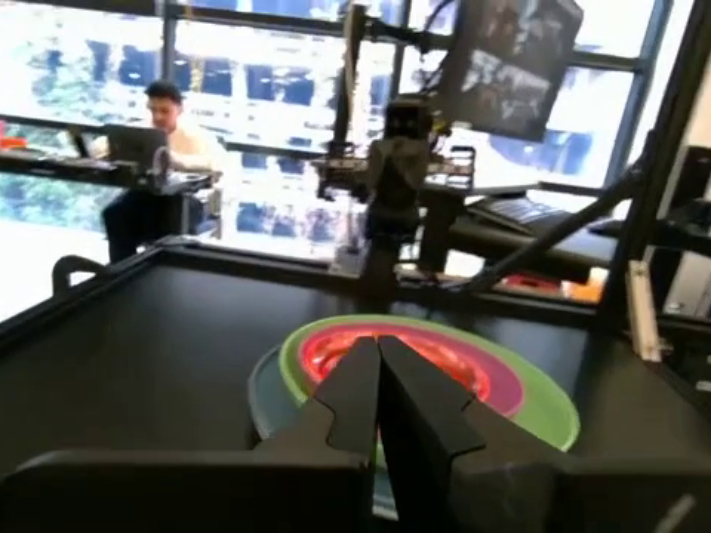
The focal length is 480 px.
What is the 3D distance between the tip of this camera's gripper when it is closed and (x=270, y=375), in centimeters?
33.5

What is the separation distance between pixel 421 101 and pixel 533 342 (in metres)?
0.345

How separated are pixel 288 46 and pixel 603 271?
2.514 meters

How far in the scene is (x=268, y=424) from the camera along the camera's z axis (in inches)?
14.06

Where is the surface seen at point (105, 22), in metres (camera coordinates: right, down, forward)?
(-1.528, -1.492, 2.843)

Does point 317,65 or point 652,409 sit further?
point 317,65

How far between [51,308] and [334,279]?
38.7cm

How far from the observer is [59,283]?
0.604 m

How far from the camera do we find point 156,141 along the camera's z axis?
2.105 metres

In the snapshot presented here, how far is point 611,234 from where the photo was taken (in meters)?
1.034

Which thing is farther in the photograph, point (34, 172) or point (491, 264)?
point (34, 172)

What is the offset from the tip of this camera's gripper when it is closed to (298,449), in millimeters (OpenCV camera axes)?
(-11, 2, -52)

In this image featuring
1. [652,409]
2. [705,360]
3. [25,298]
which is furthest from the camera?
[25,298]

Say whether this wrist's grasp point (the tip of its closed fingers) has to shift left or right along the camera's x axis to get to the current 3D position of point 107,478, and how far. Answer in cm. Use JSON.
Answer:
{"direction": "left", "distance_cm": 2.2}

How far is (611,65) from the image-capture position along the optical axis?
3.018 metres

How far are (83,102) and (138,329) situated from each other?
10.103 ft

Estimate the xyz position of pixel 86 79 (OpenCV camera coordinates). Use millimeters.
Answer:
(-1702, -1186, 2932)

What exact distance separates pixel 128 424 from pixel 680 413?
1.792 feet

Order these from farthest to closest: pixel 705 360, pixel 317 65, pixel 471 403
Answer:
pixel 317 65, pixel 705 360, pixel 471 403

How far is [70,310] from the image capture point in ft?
1.763

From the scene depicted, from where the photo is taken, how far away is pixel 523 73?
1.114 meters

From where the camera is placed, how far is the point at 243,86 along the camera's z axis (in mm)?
2910

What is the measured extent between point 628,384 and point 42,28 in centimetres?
356.9

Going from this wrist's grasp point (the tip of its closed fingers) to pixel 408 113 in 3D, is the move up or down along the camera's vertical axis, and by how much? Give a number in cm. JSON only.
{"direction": "up", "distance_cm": 20.4}

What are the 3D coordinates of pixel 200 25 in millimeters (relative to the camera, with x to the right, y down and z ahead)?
(-928, -1440, 2819)

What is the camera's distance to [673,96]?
0.664 meters

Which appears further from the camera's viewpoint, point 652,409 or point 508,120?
point 508,120
